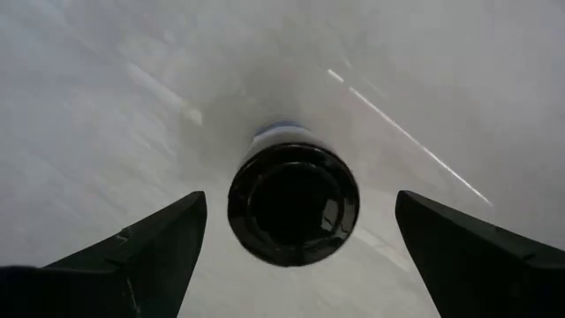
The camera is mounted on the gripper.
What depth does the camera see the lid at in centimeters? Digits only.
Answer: 9.4
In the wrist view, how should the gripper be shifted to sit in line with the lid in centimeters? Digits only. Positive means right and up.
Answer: [-0.6, 0.9]
